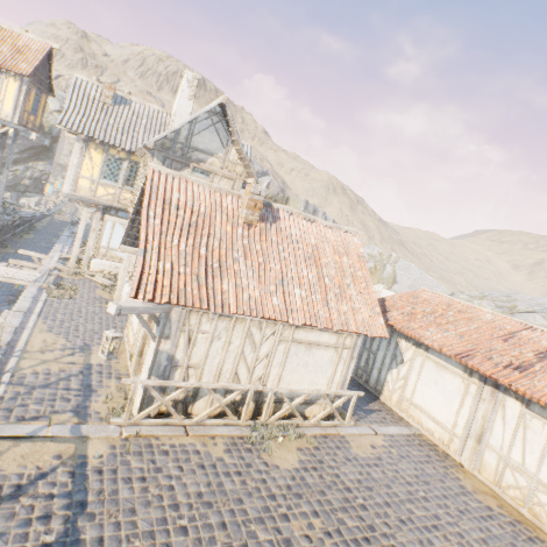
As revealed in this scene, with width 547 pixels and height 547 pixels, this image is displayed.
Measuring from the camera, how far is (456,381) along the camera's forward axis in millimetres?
12065

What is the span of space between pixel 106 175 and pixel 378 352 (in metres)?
15.8

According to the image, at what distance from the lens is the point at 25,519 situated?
6.07 meters

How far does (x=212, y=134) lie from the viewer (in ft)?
54.0

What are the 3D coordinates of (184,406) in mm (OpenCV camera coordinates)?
(-2189, 3267, 9589)

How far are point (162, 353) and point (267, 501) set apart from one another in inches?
152

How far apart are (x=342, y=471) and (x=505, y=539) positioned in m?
3.82

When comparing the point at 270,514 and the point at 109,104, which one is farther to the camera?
the point at 109,104

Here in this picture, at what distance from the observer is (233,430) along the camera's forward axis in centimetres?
984

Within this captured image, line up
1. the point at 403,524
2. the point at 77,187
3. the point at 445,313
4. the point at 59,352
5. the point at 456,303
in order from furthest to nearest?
the point at 77,187 > the point at 456,303 > the point at 445,313 > the point at 59,352 > the point at 403,524

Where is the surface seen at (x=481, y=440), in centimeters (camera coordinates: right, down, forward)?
(610, 485, 1101)

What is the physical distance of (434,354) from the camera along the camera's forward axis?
13.0 metres

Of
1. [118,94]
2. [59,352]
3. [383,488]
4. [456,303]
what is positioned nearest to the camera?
[383,488]

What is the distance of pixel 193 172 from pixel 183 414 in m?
10.6

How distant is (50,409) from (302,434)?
6.16 metres

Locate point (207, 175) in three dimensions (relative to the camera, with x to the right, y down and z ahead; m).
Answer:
(-2.95, -4.49, 16.71)

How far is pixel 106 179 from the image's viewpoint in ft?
63.1

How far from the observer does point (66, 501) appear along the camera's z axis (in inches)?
259

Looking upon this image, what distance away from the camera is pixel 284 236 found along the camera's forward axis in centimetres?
1188

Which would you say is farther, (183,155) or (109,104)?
(109,104)

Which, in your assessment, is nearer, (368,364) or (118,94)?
(368,364)

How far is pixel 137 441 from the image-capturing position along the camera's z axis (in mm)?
8500

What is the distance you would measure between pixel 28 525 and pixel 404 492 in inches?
306
